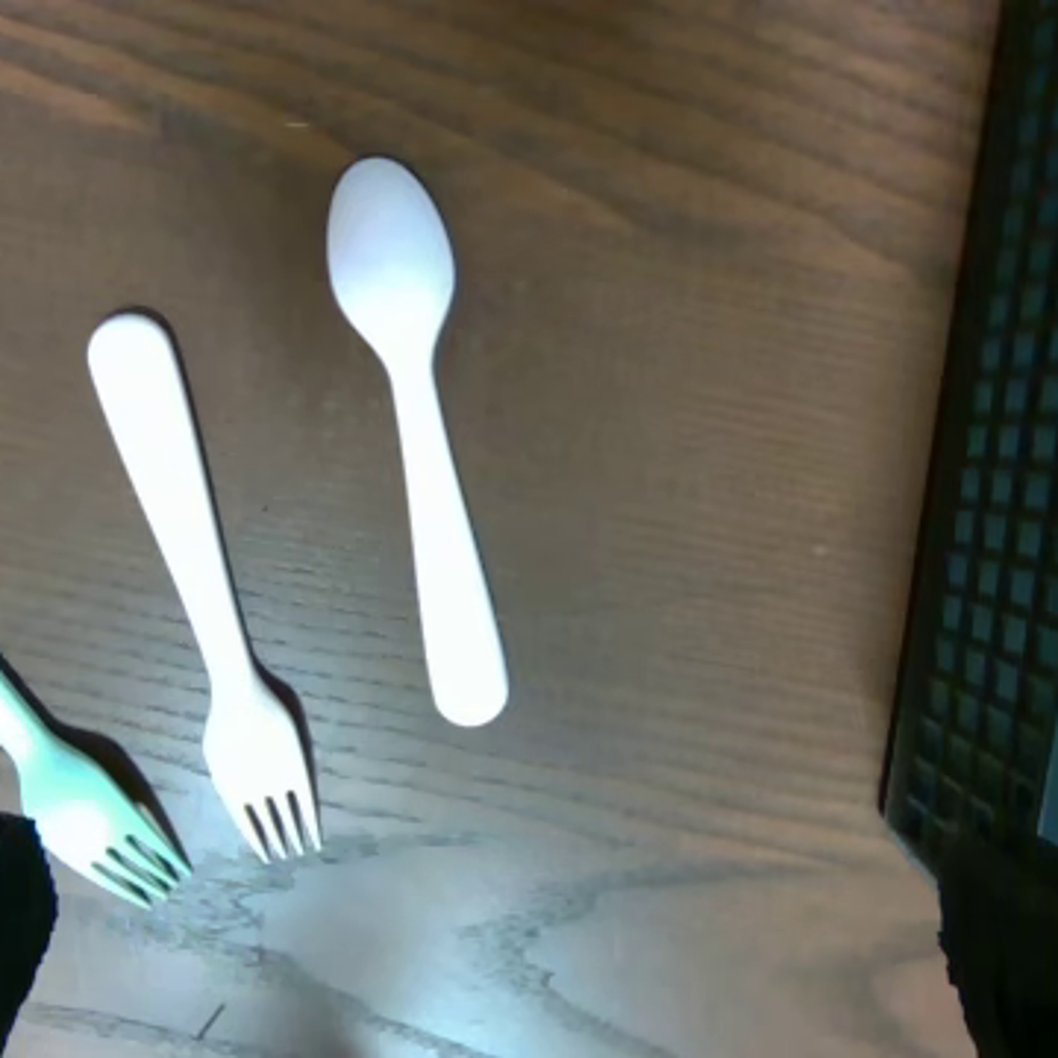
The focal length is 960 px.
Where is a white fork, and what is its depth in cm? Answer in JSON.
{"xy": [254, 747], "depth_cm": 27.2}
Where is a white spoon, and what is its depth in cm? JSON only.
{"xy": [392, 254], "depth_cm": 26.0}
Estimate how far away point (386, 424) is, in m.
0.270
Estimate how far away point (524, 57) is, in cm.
26.4
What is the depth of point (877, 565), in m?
0.293
